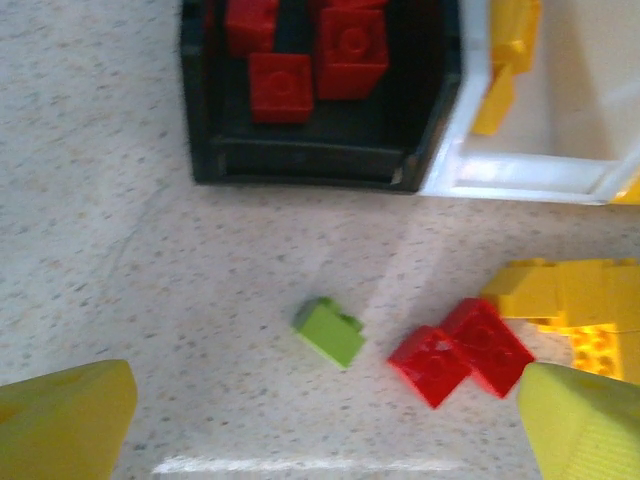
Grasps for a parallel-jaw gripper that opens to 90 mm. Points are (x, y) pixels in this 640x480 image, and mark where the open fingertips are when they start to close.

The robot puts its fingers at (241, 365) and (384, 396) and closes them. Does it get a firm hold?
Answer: No

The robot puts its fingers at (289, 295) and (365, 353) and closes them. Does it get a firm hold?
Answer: Yes

